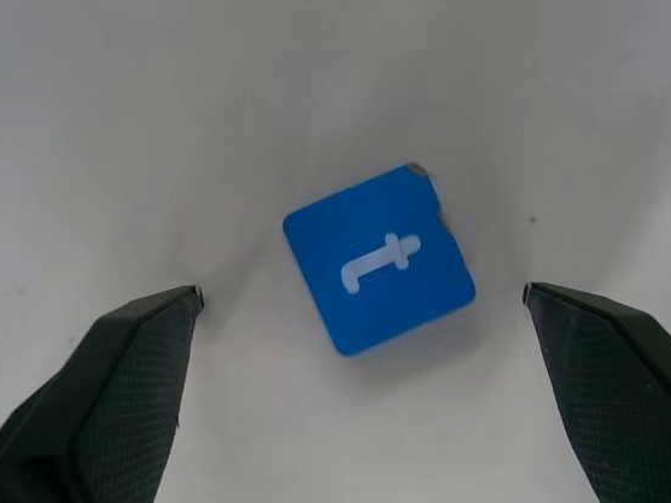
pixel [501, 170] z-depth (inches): 4.6
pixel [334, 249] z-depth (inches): 4.2
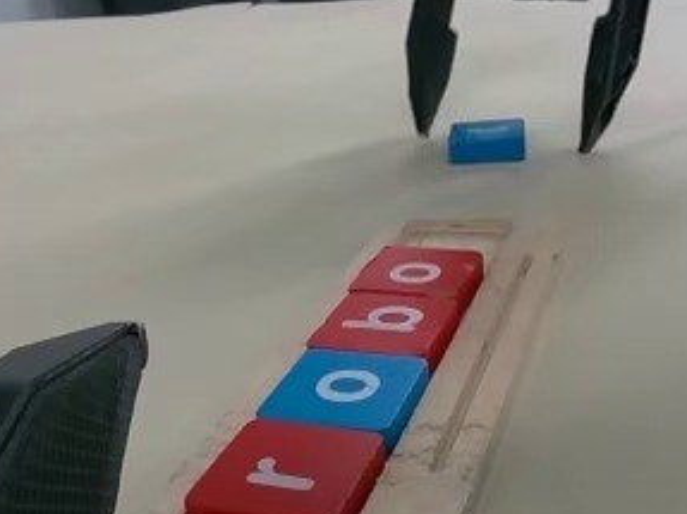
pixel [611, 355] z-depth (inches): 9.7
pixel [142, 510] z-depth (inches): 8.2
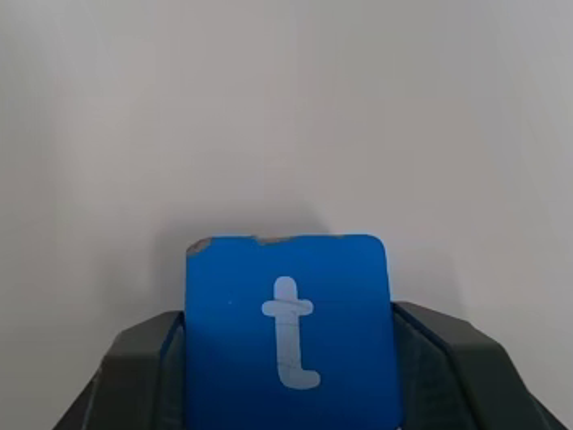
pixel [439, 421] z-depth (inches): 2.9
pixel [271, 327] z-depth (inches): 3.6
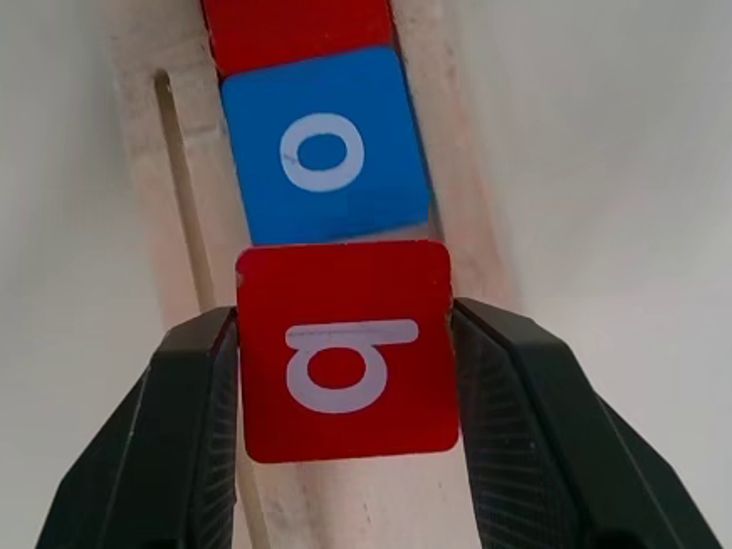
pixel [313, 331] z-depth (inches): 3.8
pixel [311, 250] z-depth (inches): 3.9
